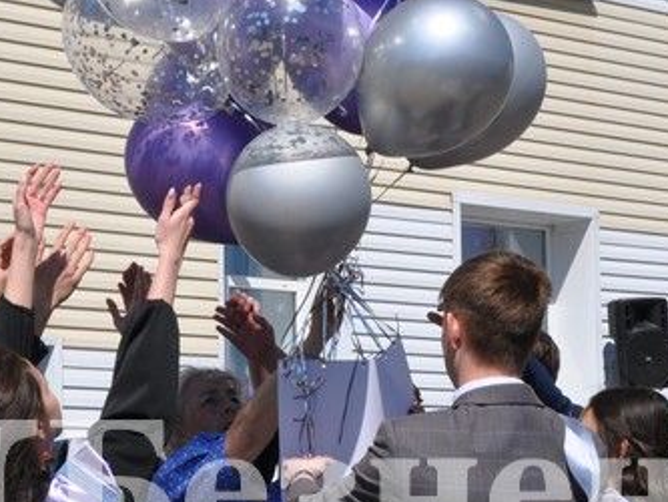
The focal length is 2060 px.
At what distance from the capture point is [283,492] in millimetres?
4771

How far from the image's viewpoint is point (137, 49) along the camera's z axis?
6158 mm

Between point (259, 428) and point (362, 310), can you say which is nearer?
point (259, 428)

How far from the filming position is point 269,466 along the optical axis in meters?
4.99

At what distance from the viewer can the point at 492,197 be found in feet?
54.7

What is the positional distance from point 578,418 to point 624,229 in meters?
12.6

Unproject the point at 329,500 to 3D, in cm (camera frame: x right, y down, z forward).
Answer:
(-1, 54, 452)

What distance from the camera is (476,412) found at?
15.2 feet

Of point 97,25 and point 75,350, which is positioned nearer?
point 97,25

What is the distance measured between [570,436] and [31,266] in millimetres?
1307

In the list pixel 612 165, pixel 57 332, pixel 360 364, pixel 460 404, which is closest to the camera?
pixel 460 404

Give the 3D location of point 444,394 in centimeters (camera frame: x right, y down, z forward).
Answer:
(84, 110, 1600)

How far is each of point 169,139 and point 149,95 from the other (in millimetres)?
202

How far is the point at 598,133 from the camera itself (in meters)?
17.8

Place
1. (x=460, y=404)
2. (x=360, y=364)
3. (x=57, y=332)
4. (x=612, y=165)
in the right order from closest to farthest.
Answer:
(x=460, y=404), (x=360, y=364), (x=57, y=332), (x=612, y=165)

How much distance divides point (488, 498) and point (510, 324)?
40cm

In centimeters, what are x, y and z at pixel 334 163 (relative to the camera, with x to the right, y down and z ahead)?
(0, -24, 571)

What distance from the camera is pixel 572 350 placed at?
1771cm

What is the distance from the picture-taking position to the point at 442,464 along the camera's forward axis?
454cm

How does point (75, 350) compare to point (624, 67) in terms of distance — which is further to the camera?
point (624, 67)

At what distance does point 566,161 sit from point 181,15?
11.7 meters

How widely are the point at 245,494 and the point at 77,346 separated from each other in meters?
8.66

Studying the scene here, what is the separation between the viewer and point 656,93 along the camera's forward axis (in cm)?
1838
